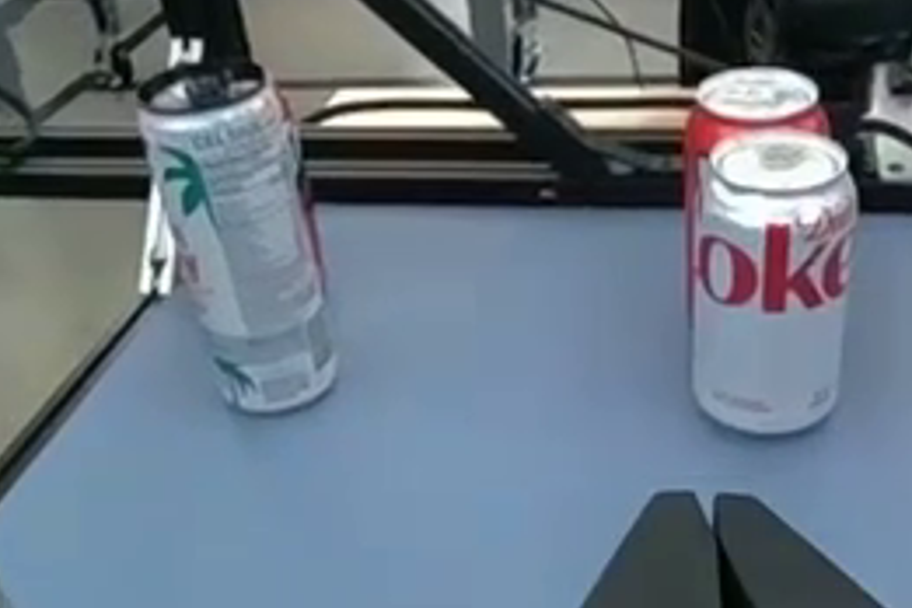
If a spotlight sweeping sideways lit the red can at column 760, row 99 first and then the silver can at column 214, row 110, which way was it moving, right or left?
Left.
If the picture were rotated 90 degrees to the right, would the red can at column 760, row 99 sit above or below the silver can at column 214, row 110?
Below.
